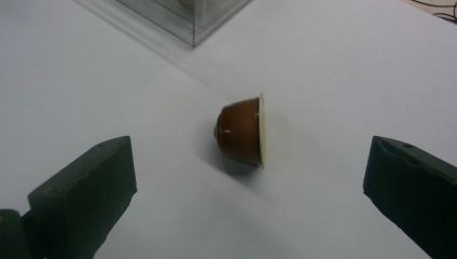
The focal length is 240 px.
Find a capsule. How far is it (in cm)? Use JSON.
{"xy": [243, 131], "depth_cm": 14.9}
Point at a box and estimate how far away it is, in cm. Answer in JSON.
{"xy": [194, 18], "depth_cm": 21.0}
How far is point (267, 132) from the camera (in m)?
0.20
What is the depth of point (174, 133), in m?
0.18
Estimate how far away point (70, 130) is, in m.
0.17
